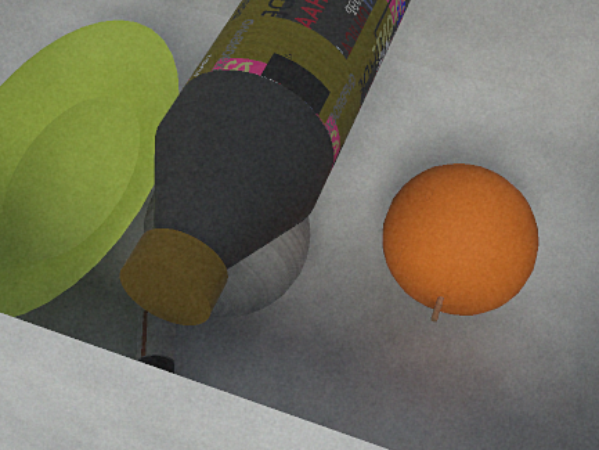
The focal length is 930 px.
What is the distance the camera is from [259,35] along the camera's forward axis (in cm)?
31.1

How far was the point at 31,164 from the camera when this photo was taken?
0.420 meters

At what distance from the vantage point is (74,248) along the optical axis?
1.232ft

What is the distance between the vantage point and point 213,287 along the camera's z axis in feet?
0.906

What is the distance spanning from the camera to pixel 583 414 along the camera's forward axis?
1.194 feet

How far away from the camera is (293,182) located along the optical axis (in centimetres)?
29.4

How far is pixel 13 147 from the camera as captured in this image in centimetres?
42.8

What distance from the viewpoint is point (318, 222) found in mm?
416
